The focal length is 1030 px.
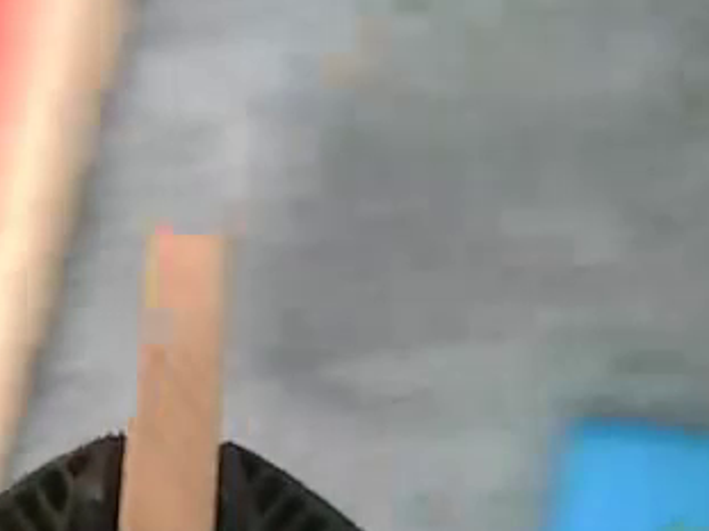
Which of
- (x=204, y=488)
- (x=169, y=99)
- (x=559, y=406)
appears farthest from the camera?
(x=559, y=406)

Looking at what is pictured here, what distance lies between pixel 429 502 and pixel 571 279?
0.041m

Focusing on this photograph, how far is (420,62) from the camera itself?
0.149 metres

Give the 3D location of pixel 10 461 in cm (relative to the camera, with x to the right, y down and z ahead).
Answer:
(-5.4, 3.1, 15.6)

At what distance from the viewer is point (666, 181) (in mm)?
158

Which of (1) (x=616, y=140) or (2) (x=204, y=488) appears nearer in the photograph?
(2) (x=204, y=488)

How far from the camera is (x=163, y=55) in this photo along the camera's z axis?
0.470ft

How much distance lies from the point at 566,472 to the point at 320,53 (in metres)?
0.074

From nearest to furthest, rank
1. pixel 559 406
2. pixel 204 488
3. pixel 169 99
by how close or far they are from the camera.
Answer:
pixel 204 488
pixel 169 99
pixel 559 406

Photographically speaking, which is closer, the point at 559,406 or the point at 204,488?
the point at 204,488

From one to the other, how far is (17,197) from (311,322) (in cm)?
4.8

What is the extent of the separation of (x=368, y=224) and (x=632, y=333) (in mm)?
43

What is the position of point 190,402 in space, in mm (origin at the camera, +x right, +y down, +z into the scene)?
(-18, 15, 112)

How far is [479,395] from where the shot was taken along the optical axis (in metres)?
0.163

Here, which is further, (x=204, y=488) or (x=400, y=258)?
(x=400, y=258)

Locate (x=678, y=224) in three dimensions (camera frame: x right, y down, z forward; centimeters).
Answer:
(4.6, -0.6, 16.0)

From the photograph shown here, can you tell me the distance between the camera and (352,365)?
159 millimetres

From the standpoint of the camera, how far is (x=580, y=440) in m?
0.163

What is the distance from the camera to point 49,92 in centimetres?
13.4

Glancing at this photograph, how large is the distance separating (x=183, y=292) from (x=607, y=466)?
0.077m

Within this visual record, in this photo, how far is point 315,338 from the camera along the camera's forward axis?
15.7cm

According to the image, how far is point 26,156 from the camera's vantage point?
0.136 m

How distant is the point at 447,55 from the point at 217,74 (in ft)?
0.105
